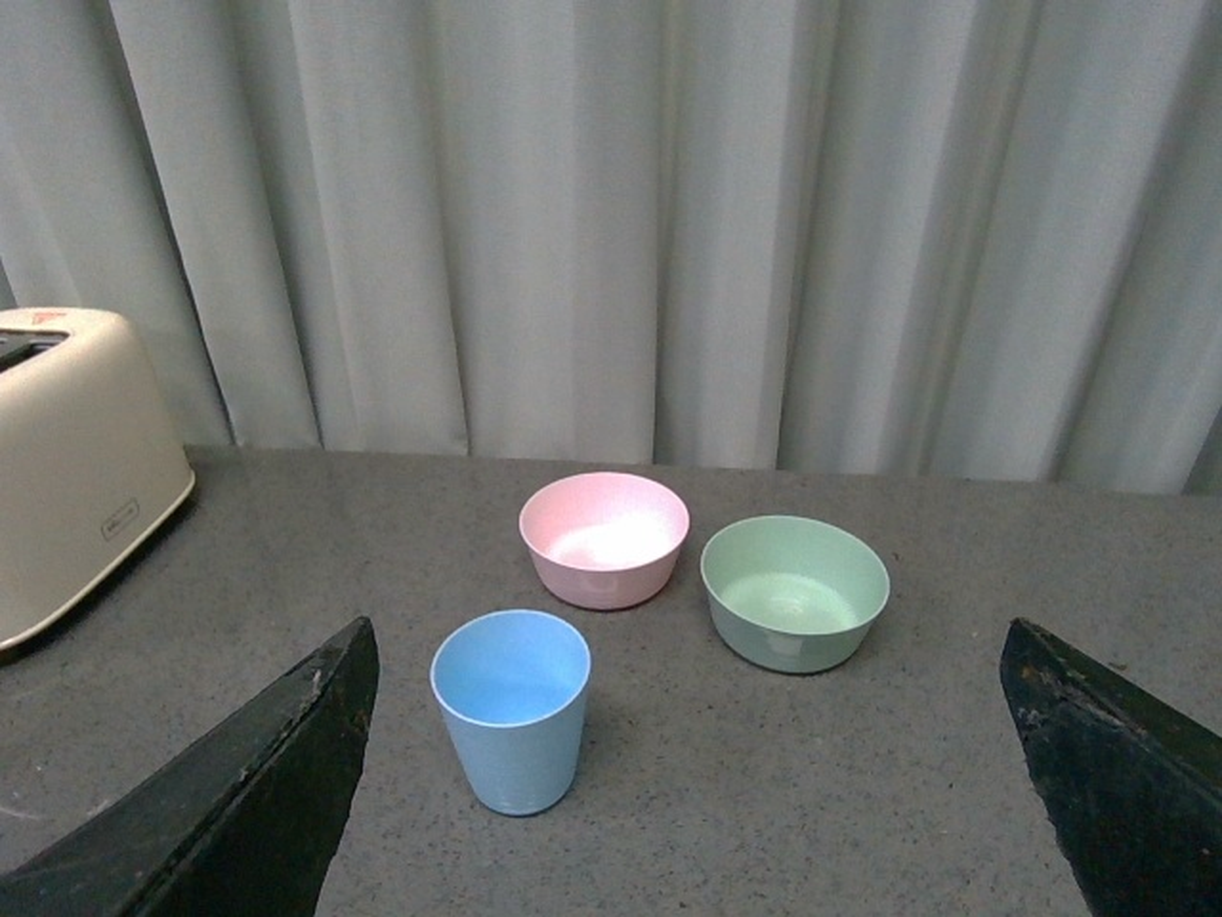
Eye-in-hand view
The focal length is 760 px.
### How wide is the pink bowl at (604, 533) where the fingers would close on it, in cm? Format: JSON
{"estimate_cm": 11.2}

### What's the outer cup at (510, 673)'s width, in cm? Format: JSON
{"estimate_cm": 6.5}

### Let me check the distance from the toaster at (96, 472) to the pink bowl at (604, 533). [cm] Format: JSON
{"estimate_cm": 35.9}

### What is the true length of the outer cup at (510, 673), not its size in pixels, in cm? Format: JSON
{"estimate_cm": 10.1}

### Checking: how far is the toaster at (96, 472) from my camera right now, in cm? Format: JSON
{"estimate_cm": 52.0}

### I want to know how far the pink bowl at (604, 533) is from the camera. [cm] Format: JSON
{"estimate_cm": 58.6}

